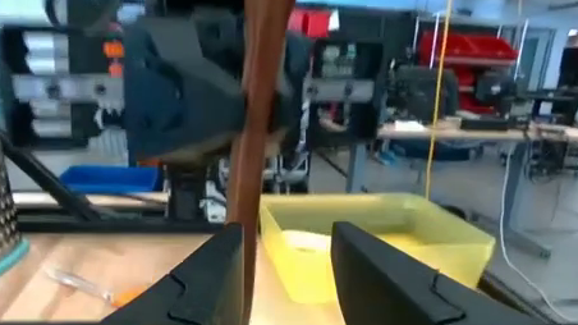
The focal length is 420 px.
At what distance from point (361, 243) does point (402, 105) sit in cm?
270.4

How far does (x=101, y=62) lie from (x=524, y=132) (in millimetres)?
2771

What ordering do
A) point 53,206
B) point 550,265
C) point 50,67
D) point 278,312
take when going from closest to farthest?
point 50,67, point 278,312, point 53,206, point 550,265

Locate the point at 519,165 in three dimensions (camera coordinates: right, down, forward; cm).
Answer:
(146.2, 2.1, 279.7)

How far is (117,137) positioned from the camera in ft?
0.61

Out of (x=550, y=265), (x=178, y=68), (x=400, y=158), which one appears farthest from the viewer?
(x=400, y=158)

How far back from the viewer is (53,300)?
411 mm

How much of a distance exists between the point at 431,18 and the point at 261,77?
5.30 m

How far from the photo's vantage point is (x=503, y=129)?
2556mm

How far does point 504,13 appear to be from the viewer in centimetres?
516.6

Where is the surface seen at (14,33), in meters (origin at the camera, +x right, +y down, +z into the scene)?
(-0.115, -0.054, 0.161)

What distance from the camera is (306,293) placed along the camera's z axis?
45.5 cm

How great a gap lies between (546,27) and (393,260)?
20.268 ft

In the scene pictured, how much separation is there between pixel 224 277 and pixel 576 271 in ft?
10.04

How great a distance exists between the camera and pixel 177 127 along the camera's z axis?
15.7 centimetres

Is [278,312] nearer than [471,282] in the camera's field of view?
Yes

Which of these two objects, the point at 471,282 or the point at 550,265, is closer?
the point at 471,282

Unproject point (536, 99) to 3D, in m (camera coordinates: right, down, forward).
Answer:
(2.631, -0.678, 4.713)

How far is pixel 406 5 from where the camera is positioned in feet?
16.49

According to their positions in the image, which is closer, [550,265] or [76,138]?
[76,138]

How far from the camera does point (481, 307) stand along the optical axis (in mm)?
65

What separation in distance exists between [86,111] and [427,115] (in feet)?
8.43

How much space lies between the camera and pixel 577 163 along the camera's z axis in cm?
442.0
